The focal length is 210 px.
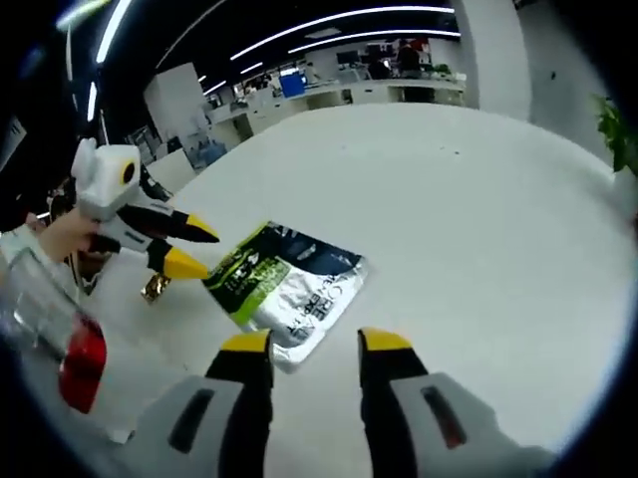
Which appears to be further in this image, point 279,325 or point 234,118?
point 234,118

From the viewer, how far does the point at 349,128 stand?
1.641ft

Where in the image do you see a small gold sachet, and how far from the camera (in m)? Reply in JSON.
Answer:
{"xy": [156, 289], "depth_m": 0.230}

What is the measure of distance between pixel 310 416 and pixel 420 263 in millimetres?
151

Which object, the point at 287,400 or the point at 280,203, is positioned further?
the point at 280,203

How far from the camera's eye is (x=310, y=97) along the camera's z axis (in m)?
2.44

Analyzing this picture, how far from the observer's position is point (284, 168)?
1.289 ft

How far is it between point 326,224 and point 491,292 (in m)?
0.19

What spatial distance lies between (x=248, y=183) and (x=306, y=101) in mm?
2653

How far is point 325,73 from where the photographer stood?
379.3cm

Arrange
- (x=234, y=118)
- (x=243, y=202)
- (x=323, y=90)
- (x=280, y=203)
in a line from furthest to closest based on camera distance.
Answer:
(x=234, y=118), (x=323, y=90), (x=243, y=202), (x=280, y=203)

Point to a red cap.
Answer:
(79,363)

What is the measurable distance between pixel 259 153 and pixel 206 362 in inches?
20.17

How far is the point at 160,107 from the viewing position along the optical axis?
8.537 ft

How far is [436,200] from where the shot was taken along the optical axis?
22.0 centimetres

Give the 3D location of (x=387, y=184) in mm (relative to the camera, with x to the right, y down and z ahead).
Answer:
(95, -71, 266)

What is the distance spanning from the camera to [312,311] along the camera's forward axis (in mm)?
161

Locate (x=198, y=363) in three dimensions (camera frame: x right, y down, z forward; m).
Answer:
(-0.108, 0.116, 0.143)

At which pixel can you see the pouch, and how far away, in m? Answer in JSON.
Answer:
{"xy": [284, 284], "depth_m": 0.186}

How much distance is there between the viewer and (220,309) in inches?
7.30
